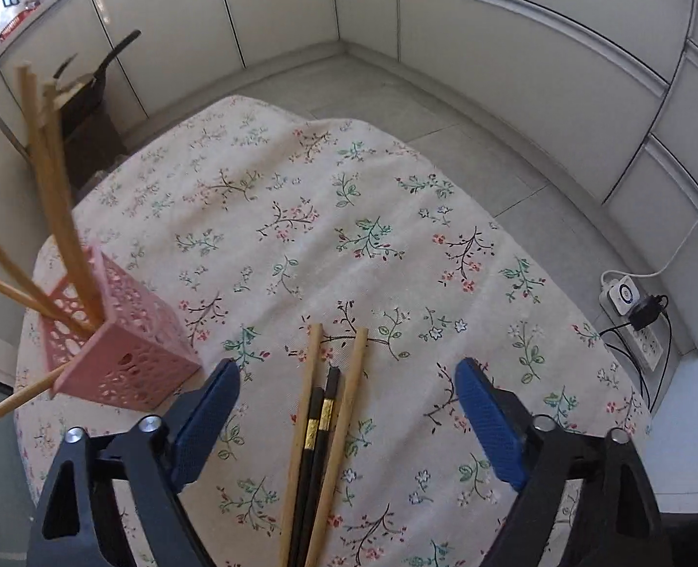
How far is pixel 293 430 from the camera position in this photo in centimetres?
17.6

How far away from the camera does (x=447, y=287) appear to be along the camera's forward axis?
212mm

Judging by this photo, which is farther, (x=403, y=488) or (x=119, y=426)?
(x=119, y=426)

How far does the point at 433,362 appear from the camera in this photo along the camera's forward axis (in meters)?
0.189

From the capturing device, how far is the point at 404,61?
75.3 centimetres

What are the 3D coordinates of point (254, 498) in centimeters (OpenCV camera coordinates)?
(-6.3, 14.3, 15.5)

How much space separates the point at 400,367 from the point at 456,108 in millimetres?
838

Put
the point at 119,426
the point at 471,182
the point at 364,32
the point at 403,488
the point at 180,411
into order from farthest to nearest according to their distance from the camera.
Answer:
the point at 364,32, the point at 471,182, the point at 119,426, the point at 403,488, the point at 180,411

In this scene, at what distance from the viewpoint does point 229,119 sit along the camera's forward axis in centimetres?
34.2

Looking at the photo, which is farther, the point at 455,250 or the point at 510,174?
the point at 510,174

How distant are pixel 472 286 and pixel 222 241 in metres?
0.212

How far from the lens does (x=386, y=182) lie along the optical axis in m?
0.264

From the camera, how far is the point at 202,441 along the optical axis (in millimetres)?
73

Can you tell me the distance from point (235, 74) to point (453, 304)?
45.50 inches

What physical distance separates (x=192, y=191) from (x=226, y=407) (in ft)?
0.852

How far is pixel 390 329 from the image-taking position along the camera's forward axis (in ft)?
0.666

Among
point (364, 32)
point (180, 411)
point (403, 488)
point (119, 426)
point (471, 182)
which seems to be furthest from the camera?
point (364, 32)

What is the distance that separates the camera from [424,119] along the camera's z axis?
2.402 ft

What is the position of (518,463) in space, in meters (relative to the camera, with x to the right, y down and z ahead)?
(0.045, 0.048, 0.060)

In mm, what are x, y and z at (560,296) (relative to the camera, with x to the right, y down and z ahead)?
(170, 10, 199)

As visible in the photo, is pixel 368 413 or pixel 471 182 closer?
pixel 368 413

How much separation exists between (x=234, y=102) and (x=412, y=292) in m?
0.383

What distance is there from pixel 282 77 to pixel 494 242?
1119 millimetres
